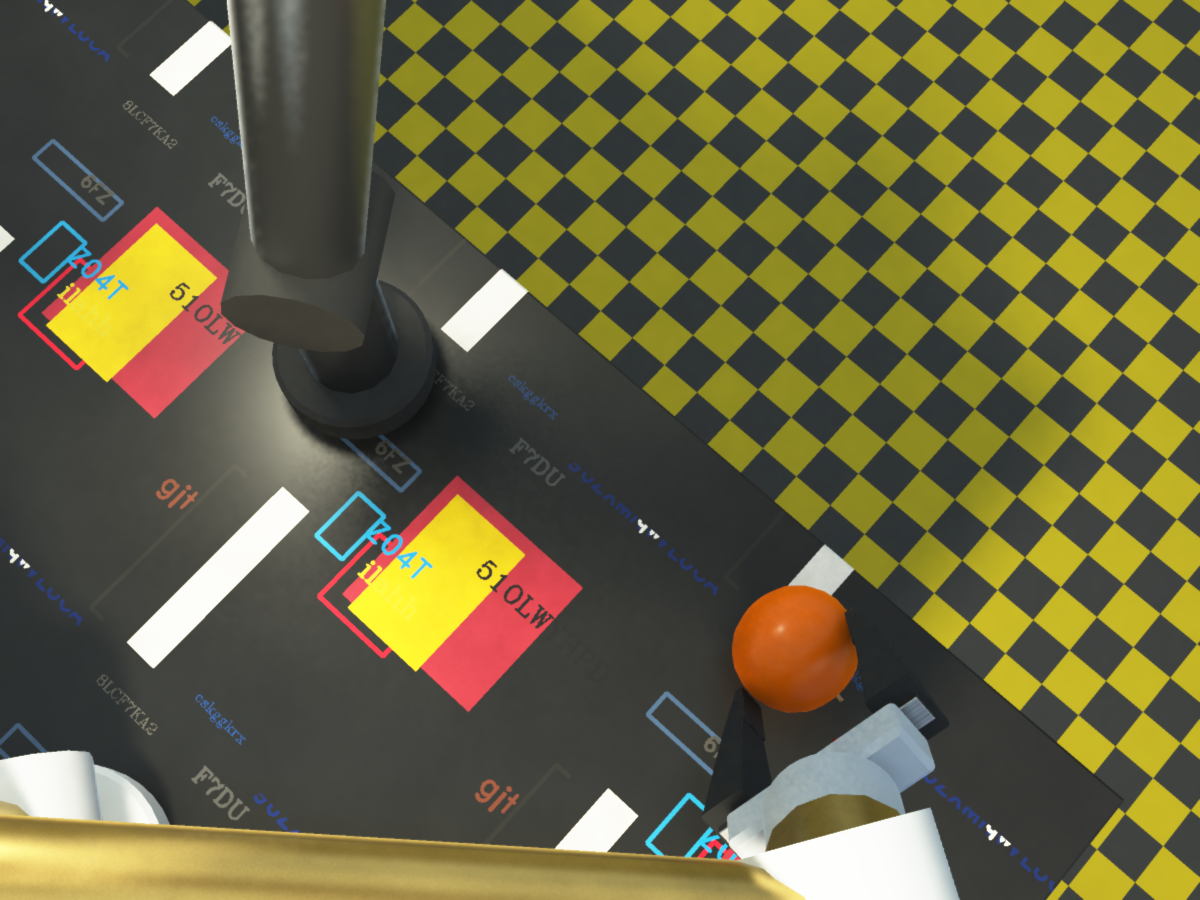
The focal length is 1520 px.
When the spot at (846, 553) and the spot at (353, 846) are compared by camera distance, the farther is the spot at (846, 553).
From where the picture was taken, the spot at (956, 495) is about 1.86m away.
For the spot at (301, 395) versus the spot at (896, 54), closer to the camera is the spot at (301, 395).
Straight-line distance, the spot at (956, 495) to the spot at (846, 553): 0.16m.
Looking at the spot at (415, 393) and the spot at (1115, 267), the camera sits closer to the spot at (415, 393).
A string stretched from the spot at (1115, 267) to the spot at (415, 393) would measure 1.24m.
